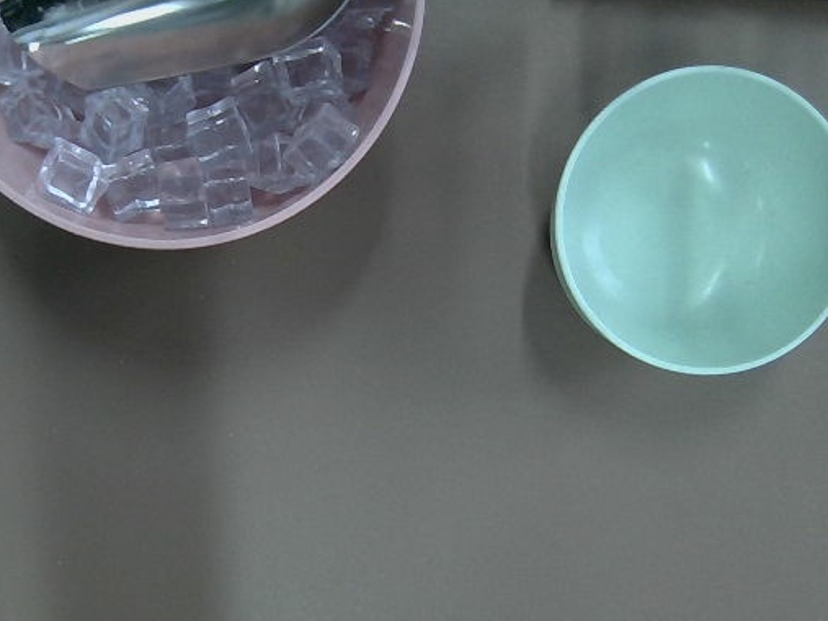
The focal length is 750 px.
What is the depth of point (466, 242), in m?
0.391
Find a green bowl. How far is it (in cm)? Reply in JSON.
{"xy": [691, 211], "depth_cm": 38.4}
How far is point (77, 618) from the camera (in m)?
0.395
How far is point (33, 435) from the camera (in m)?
0.392
